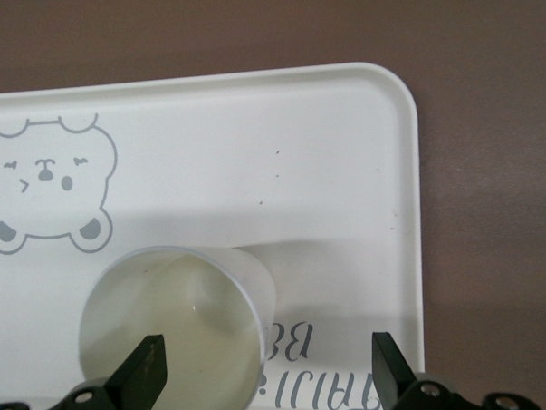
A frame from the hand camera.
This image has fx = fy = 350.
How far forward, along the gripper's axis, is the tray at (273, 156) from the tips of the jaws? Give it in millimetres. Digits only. 58
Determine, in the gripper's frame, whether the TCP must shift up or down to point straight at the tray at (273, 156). up
